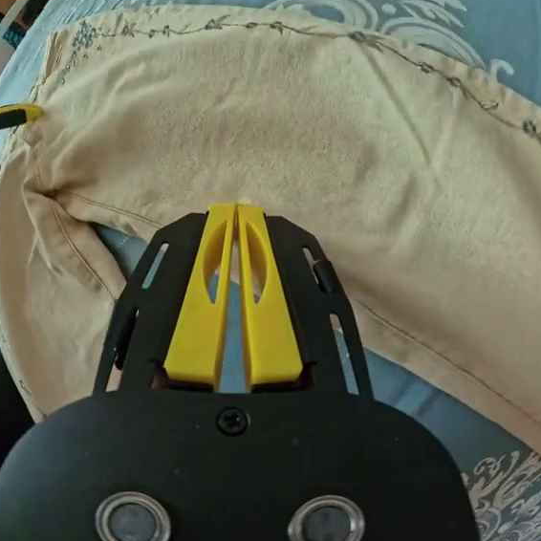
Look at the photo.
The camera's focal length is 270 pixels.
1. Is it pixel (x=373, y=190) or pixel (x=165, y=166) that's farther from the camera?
pixel (x=165, y=166)
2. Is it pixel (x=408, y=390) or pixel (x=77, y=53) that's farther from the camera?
pixel (x=77, y=53)
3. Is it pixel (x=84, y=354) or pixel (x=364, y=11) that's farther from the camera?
pixel (x=84, y=354)
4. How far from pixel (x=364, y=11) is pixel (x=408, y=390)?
37.7 cm
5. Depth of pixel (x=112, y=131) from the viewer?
25.5 cm
